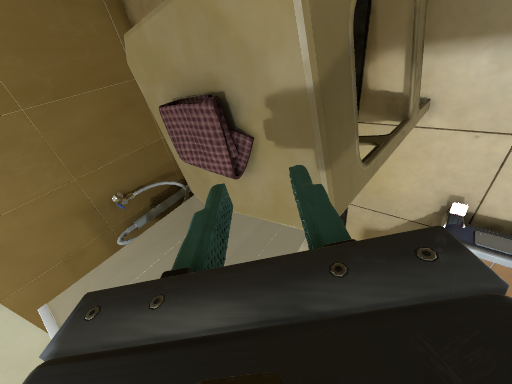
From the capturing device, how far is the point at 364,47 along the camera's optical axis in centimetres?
55.1

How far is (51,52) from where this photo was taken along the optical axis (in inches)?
32.72

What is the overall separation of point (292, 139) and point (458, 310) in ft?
0.639

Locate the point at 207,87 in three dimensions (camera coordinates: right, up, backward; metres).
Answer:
(-0.054, 0.117, -0.252)

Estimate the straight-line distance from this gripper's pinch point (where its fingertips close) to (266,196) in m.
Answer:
0.145

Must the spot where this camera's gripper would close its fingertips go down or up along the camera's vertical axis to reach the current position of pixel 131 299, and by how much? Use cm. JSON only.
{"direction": "down", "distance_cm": 3.5}

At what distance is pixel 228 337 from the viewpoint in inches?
1.93

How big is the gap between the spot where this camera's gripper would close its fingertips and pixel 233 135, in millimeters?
121

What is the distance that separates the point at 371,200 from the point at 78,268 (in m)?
1.344

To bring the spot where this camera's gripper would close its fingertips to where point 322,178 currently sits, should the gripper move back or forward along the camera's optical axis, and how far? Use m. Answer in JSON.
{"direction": "forward", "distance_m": 0.075}

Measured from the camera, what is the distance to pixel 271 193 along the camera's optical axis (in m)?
0.288

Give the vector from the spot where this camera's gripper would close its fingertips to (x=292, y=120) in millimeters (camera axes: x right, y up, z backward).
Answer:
(32, 64, -57)

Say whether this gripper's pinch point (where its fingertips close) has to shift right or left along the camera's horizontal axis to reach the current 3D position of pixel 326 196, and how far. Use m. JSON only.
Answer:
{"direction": "right", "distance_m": 0.031}

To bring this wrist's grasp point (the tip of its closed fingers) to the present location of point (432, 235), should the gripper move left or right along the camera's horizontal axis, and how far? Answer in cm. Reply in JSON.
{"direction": "right", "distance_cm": 4.3}

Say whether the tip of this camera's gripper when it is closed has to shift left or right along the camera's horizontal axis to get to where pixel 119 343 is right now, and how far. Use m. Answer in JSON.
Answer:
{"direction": "left", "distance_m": 0.036}

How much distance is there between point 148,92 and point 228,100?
15.9 cm

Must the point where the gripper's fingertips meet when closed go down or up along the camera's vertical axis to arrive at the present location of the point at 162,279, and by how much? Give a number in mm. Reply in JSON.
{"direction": "down", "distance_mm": 30}

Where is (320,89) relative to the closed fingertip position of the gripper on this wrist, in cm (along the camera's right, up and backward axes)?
(5.2, 8.3, -3.5)

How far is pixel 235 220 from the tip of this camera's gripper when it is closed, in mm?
660

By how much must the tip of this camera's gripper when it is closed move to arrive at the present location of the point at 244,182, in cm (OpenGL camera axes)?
(-1.8, 1.0, -15.7)
